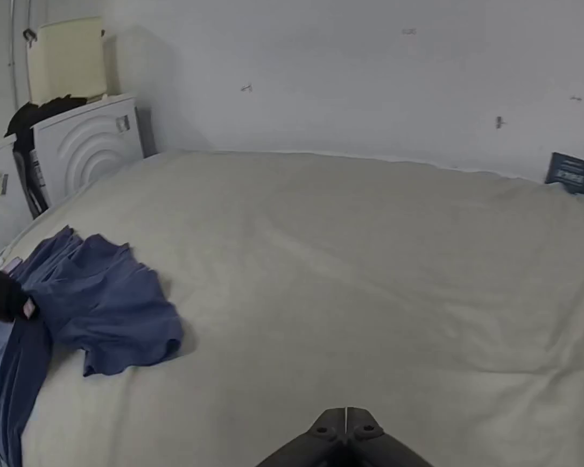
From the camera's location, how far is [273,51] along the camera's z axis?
109.2 cm

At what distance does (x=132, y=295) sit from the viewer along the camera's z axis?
15.08 inches

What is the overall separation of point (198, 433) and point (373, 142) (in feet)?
3.519

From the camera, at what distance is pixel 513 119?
81.7cm

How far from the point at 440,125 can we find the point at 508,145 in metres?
0.257

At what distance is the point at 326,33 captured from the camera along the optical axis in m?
0.979

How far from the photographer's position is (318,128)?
3.795ft

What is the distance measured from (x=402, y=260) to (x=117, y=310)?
1.370 feet

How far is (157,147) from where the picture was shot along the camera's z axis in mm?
1570

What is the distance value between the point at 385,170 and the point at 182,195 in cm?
56.1

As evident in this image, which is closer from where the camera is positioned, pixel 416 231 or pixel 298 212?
pixel 416 231

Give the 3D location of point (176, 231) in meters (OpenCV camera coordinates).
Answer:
(-0.233, -0.009, 0.598)

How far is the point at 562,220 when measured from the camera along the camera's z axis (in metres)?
0.519

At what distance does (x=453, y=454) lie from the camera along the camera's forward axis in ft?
0.603

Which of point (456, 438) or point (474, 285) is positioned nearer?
point (456, 438)

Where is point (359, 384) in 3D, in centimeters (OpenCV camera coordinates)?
(6.2, 14.5, 26.4)

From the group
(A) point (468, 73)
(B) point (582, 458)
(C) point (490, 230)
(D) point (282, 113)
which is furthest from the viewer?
(D) point (282, 113)

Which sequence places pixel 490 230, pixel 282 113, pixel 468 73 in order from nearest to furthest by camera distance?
pixel 490 230, pixel 468 73, pixel 282 113

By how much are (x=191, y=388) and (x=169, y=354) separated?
0.060 meters

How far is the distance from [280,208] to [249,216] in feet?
0.215

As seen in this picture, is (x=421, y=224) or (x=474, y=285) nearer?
(x=474, y=285)

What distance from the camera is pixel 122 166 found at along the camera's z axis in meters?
1.353

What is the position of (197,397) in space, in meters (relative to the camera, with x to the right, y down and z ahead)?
(-0.102, 0.159, 0.270)
